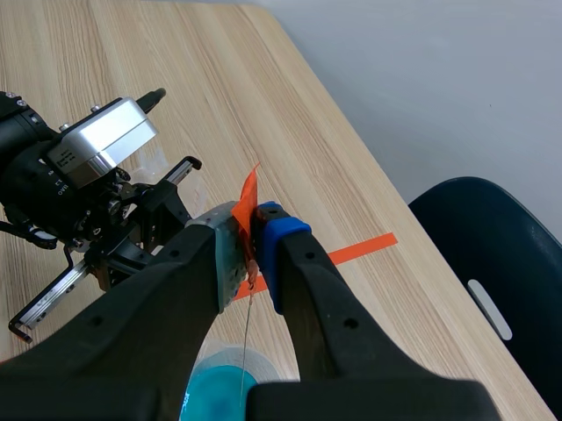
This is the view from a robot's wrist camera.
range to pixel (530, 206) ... 107.8 cm
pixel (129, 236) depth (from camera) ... 22.6 cm
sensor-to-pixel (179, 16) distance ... 71.6 cm
